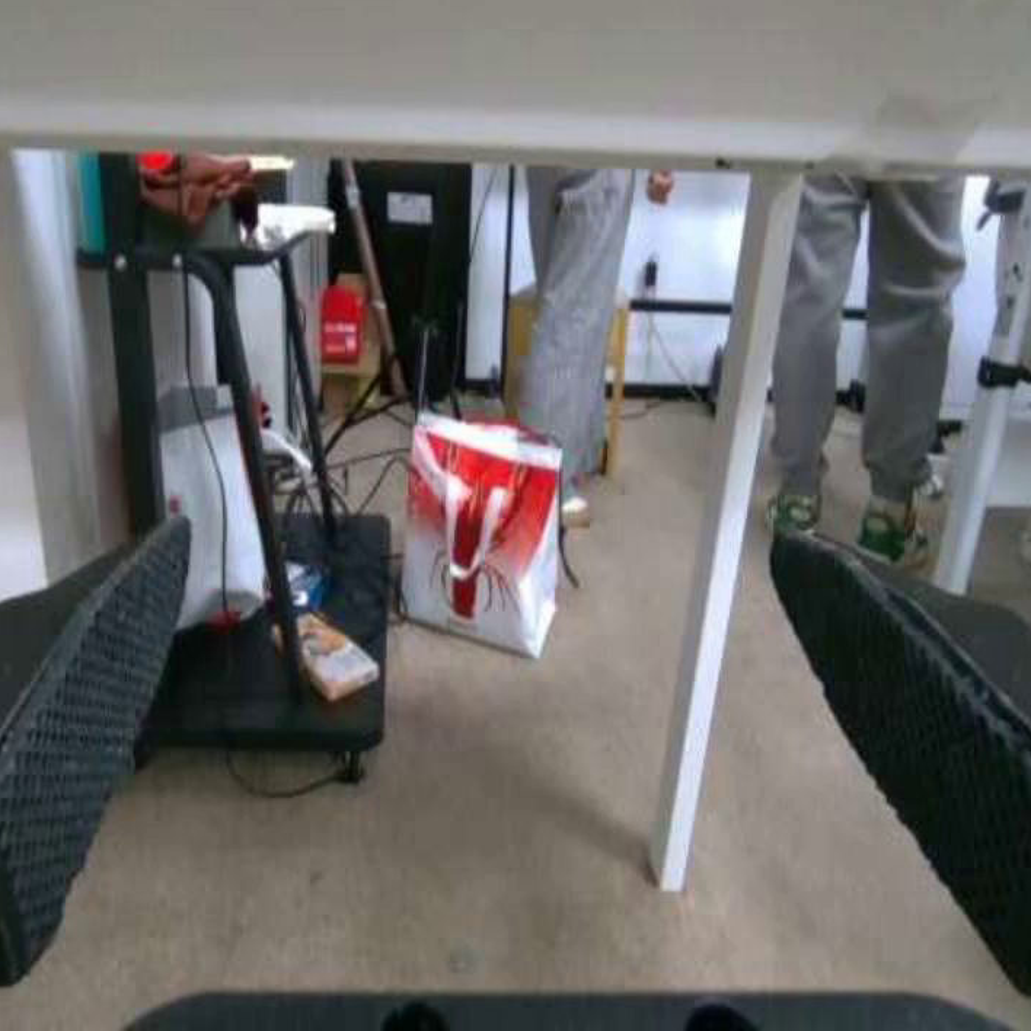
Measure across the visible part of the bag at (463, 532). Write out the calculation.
Real size: about 28.1 cm
Opposite edges: (406, 528), (556, 541)
Apparent size = sqrt((556 - 406)^2 + (541 - 528)^2) = 151 px
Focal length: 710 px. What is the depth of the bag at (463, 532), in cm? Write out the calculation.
Distance = focal length * real size / apparent size = 710 * 28.1 / 151 = 132.1 cm
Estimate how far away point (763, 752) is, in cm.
111.7
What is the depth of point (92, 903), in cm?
85.2
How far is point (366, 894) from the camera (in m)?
0.881
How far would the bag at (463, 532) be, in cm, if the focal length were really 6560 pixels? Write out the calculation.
Distance = focal length * real size / apparent size = 6560 * 28.1 / 151 = 1220.8 cm
